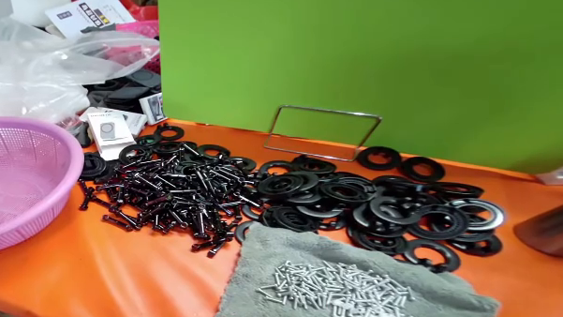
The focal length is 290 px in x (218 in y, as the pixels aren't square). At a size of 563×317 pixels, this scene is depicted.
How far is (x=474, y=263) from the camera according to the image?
451 millimetres

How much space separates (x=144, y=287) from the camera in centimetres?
27.6

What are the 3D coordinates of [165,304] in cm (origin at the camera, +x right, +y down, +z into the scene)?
(-10.8, 20.2, 26.4)

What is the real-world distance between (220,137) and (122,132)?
0.18 metres

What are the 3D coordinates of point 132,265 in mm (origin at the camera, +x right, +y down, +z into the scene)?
(-163, 161, 297)

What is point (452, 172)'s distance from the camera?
1.984ft

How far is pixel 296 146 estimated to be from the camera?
1.960 ft

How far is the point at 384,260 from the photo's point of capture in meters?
0.38

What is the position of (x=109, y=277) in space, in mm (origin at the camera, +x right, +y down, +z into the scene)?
(-184, 174, 274)

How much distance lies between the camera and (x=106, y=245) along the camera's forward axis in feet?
1.02

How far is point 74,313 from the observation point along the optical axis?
22.2cm

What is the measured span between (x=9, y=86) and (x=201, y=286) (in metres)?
0.53

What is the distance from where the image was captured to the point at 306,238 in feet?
1.24

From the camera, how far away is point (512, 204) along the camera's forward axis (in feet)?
1.83

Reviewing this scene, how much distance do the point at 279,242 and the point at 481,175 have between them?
37.7 centimetres
